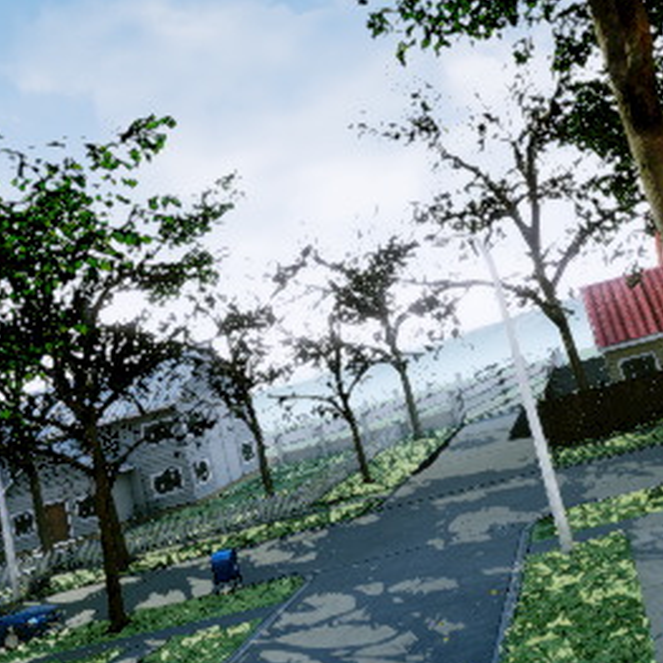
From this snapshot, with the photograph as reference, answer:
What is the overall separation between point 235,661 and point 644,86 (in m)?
16.0

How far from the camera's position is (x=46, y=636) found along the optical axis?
2976 cm

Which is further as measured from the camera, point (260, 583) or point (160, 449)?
point (160, 449)

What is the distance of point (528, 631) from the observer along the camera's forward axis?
16.3 meters

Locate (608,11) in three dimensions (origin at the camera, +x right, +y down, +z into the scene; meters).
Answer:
(5.82, -6.71, 15.47)

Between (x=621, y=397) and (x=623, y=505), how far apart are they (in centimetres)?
1317

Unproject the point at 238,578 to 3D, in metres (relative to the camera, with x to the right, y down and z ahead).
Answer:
(-2.81, 8.10, 29.75)

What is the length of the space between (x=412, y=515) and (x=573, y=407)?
31.6 ft

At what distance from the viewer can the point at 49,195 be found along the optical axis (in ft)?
30.4

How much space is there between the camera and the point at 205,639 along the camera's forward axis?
76.1ft

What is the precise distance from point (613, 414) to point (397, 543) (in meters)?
13.3

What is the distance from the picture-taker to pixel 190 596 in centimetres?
2937

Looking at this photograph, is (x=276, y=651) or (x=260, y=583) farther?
(x=260, y=583)

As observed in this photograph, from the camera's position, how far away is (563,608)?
16651 millimetres

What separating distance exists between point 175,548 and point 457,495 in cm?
1406

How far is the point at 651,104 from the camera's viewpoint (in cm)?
1522

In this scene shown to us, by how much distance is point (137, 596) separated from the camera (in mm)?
32077

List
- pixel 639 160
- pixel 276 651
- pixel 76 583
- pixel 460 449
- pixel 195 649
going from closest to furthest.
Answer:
1. pixel 639 160
2. pixel 276 651
3. pixel 195 649
4. pixel 76 583
5. pixel 460 449

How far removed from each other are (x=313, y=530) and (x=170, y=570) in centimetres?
583

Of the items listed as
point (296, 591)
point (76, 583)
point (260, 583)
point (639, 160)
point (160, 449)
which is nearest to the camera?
point (639, 160)

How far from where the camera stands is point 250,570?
30.4 metres

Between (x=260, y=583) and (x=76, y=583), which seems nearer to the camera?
(x=260, y=583)

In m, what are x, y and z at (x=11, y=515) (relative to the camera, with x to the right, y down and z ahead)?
(-17.59, 9.94, 51.85)
